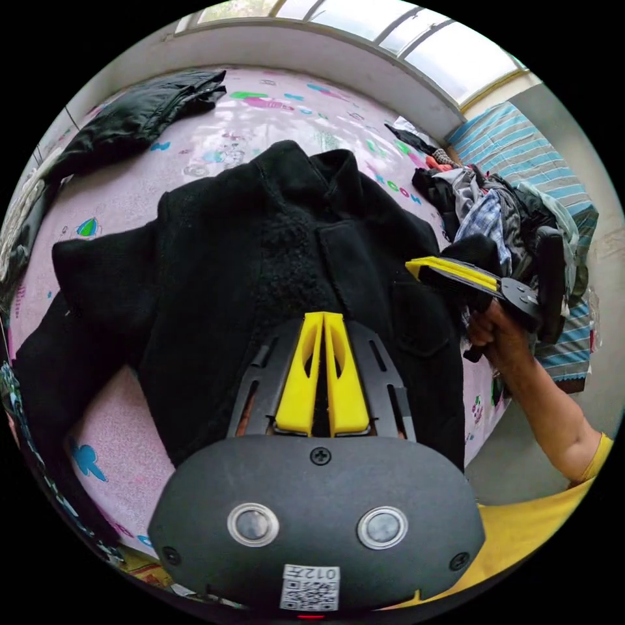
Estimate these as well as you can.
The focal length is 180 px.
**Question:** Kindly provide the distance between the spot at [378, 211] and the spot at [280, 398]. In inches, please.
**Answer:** 11.6 inches

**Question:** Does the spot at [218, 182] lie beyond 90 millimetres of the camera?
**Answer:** yes

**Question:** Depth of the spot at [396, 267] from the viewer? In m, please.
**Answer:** 0.262 metres

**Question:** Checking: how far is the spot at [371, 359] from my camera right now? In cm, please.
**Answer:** 8.6 centimetres

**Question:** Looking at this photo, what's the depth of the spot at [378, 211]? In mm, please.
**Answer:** 252 millimetres

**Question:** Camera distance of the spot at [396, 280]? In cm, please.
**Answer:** 25.9 centimetres

